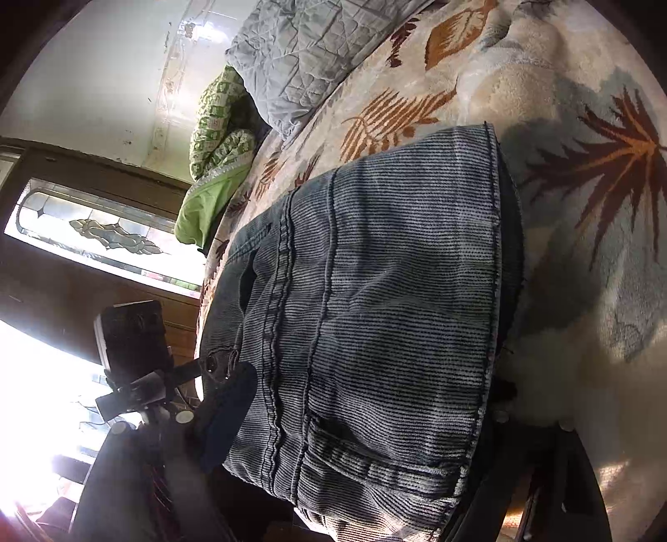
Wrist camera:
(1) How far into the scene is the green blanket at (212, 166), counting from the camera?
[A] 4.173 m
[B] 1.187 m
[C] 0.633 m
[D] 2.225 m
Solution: C
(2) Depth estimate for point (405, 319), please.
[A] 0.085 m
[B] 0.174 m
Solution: A
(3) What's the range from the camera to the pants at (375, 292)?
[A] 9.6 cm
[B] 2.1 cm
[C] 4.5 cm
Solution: A
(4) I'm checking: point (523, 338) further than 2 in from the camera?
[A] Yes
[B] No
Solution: A
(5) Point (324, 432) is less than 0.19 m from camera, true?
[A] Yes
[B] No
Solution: A
